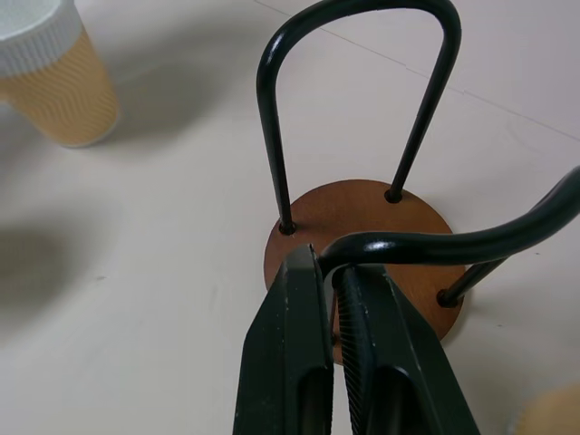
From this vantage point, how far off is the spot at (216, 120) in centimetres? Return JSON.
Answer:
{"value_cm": 26.2}
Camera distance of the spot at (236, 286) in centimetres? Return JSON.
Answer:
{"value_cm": 20.1}
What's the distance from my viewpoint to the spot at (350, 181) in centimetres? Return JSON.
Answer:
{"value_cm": 22.1}
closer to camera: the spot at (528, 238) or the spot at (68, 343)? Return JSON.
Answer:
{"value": "spot at (528, 238)"}
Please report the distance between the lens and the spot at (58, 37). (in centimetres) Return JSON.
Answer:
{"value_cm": 19.0}
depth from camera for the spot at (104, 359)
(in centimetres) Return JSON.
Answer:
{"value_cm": 18.7}
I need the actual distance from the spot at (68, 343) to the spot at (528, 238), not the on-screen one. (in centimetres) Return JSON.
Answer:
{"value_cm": 21.5}
